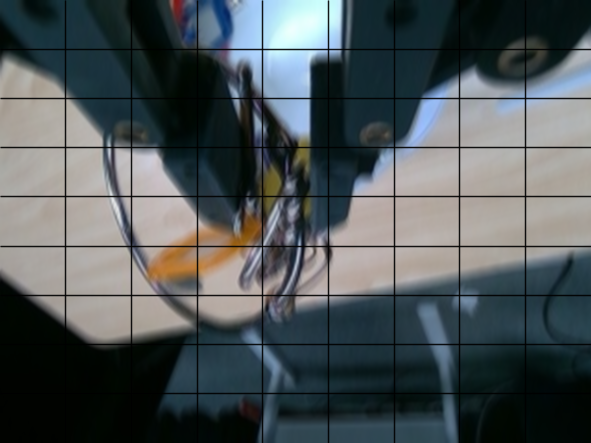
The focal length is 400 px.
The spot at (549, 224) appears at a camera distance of 14 in.
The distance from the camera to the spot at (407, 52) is 2 in.
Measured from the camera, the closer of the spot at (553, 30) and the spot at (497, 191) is the spot at (553, 30).
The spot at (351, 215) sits 15 in from the camera.
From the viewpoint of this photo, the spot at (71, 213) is 18 in away.
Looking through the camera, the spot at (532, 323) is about 54 in away.
